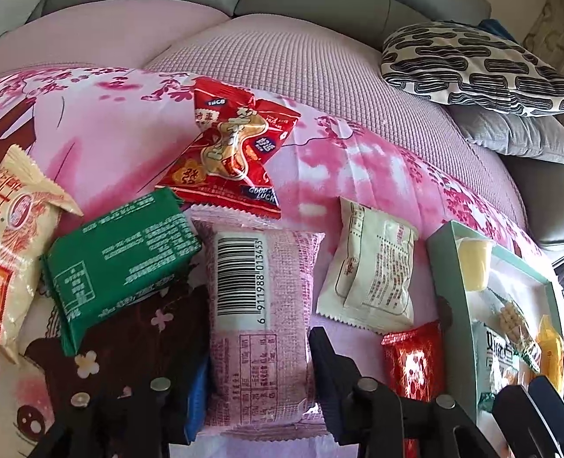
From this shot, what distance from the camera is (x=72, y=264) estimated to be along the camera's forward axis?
0.087 meters

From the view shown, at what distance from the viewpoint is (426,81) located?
0.349 m

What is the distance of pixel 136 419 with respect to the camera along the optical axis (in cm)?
5.2

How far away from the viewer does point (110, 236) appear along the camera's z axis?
99 millimetres

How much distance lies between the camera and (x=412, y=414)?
0.206 ft

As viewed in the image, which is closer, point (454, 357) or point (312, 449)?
point (312, 449)

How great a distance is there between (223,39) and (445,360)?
460 millimetres

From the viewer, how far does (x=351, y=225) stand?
15.6 centimetres

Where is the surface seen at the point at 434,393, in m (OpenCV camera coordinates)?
(0.094, 0.093, 0.120)

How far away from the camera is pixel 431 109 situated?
0.373m

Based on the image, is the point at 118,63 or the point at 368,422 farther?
the point at 118,63

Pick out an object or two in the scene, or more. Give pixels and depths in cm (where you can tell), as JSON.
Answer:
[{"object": "yellow bag", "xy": [7, 257]}, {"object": "white sachet", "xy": [371, 266], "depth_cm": 14.3}, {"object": "red foil pack", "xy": [415, 358], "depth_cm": 12.6}, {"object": "flowered cloth", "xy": [121, 139], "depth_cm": 15.7}, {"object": "green pack", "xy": [116, 266], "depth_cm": 9.4}, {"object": "tray", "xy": [443, 271], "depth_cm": 16.8}]

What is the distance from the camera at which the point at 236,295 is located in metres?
0.095

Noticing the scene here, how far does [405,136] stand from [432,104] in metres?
0.177

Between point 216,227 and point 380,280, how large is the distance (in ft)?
0.300

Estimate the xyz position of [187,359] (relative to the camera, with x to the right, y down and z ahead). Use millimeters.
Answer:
(-34, 47, 85)

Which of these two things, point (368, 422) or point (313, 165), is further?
point (313, 165)

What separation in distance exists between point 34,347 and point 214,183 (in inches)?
5.16
